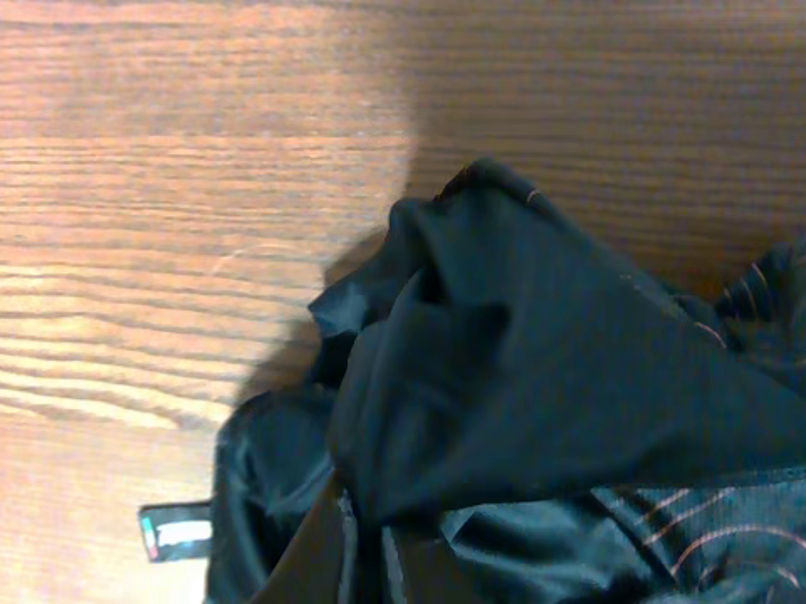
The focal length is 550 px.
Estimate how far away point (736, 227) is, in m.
0.22
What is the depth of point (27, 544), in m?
0.30
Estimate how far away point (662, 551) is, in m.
0.24
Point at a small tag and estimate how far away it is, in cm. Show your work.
Position in the image: (175, 522)
Opposite edges: (173, 503), (177, 559)
Size in pixels = sqrt((177 - 173)^2 + (559 - 503)^2) = 56 px
Real size: about 3.1 cm
Distance from the camera = focal length * real size / size in pixels = 550 * 3.1 / 56 = 30.4 cm
